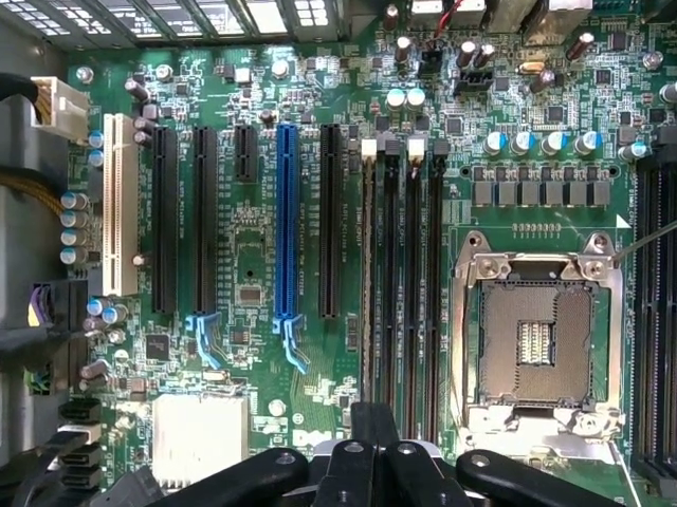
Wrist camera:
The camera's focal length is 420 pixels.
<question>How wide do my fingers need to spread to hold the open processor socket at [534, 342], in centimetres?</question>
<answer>I'd put it at 7.8 centimetres.</answer>
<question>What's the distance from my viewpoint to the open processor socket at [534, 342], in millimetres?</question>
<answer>Roughly 193 millimetres.</answer>
